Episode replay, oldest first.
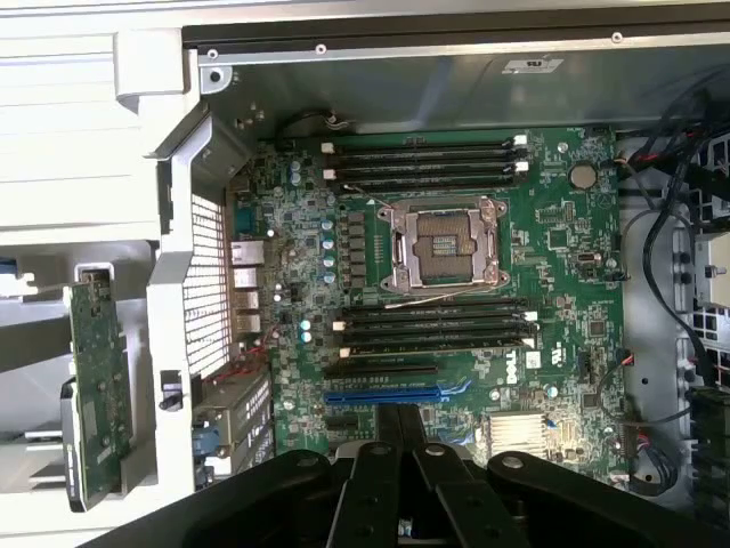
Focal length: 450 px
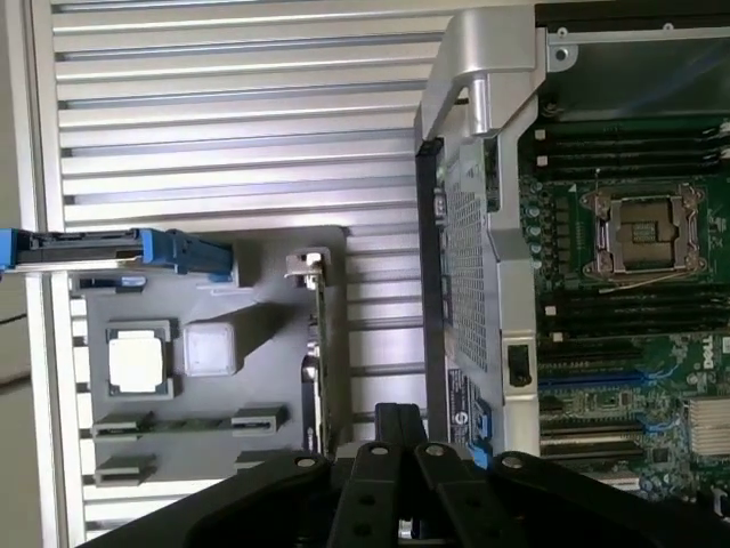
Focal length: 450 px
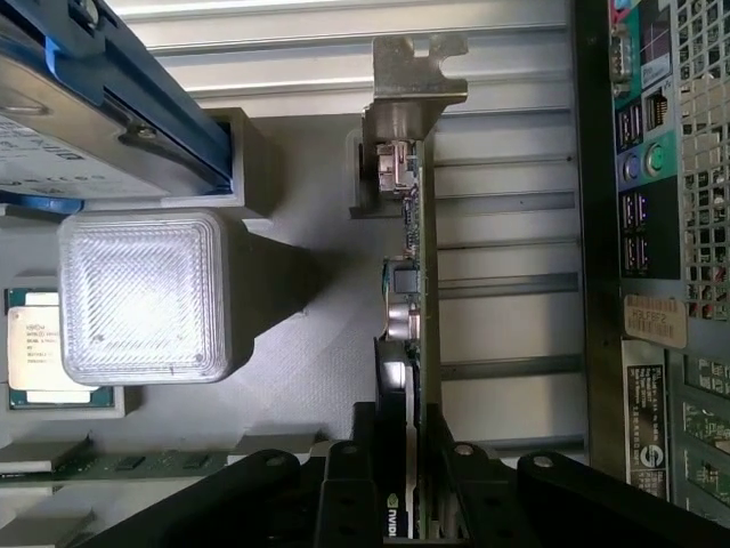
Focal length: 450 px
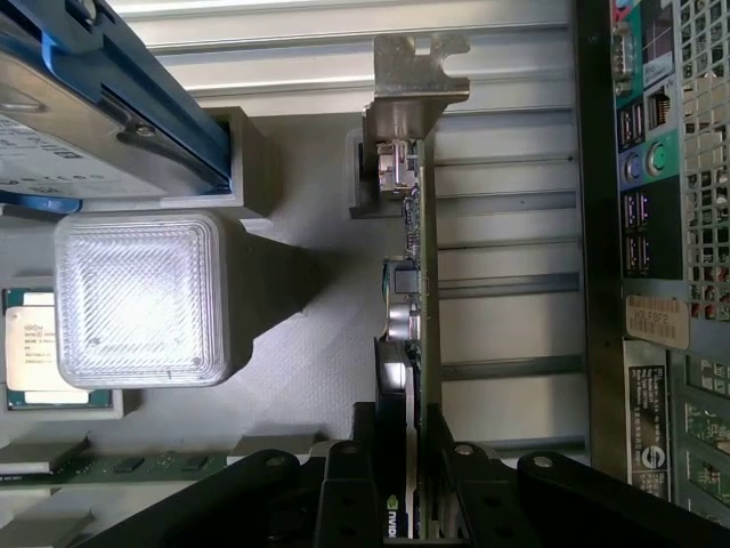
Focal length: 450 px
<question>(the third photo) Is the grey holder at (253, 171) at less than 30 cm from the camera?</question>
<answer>yep</answer>
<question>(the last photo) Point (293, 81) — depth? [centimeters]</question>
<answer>21.3</answer>
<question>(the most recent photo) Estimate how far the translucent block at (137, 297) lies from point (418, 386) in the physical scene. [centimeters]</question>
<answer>9.6</answer>
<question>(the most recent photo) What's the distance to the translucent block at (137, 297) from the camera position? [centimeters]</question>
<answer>7.0</answer>
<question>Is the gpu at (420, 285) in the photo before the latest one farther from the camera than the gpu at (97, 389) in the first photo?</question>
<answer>nope</answer>
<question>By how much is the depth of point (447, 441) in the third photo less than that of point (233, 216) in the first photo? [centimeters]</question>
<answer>21.6</answer>
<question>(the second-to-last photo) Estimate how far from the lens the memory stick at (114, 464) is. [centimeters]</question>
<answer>20.3</answer>
